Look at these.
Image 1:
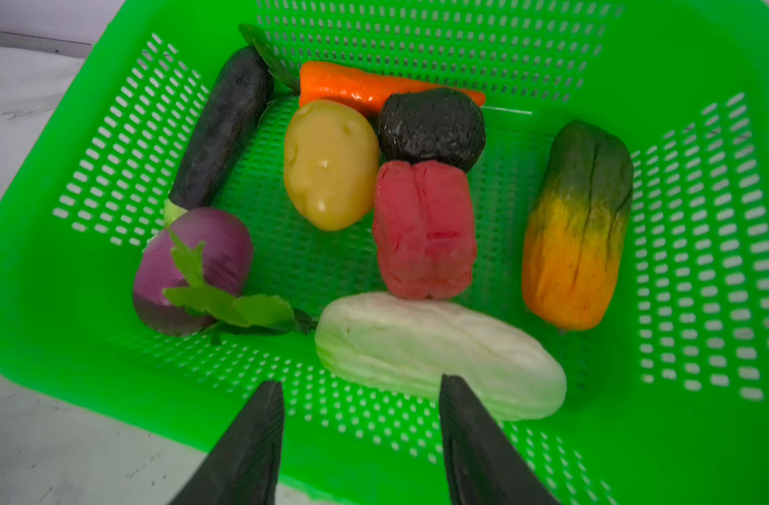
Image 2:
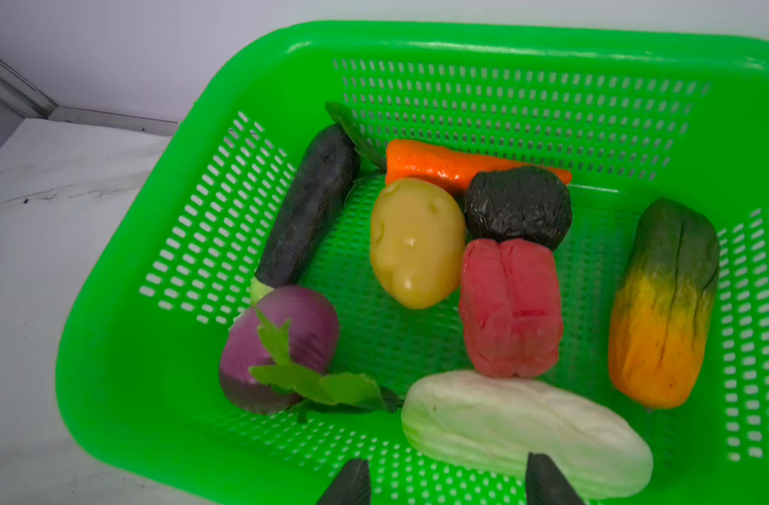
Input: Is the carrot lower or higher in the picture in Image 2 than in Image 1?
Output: lower
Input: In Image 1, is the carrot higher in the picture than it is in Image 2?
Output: yes
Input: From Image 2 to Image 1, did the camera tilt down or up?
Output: down
